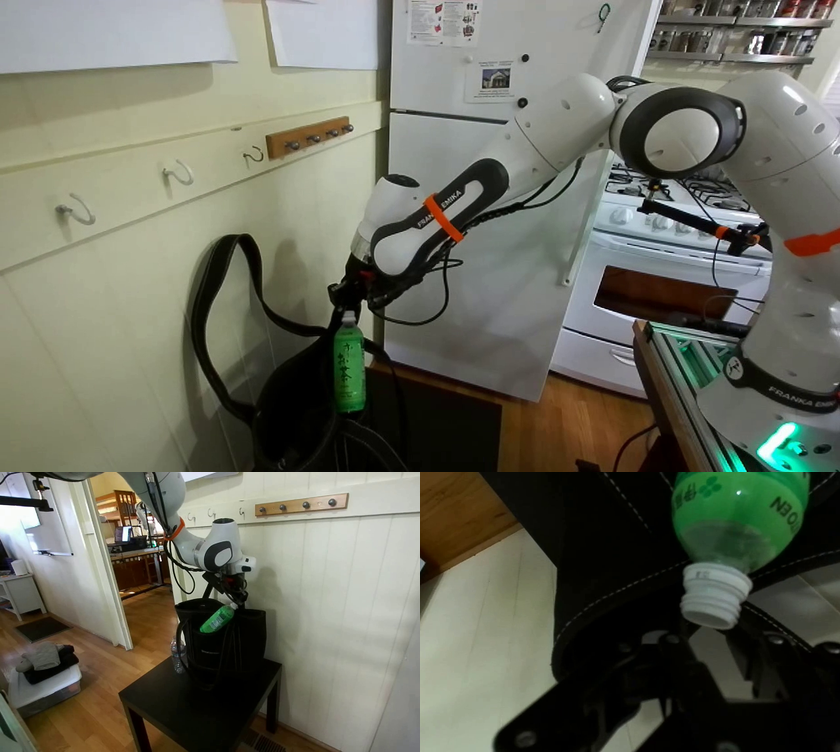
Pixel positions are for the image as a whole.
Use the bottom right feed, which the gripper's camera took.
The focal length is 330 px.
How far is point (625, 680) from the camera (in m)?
0.116
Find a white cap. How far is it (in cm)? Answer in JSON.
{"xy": [713, 596], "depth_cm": 14.5}
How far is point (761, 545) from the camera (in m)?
0.151
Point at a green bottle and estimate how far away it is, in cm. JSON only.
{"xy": [742, 509], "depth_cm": 14.4}
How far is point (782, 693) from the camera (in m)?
0.098
